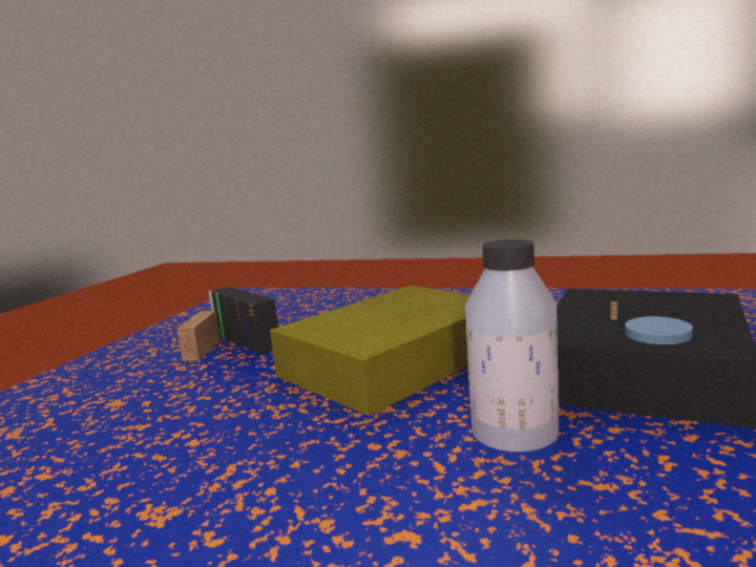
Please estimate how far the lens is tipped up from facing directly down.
77 degrees
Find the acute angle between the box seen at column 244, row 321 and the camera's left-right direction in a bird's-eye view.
50 degrees
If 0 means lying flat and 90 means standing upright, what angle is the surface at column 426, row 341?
90 degrees
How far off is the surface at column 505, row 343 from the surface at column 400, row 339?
0.114 m
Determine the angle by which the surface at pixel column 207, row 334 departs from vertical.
0 degrees
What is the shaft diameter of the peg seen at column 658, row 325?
0.041 m
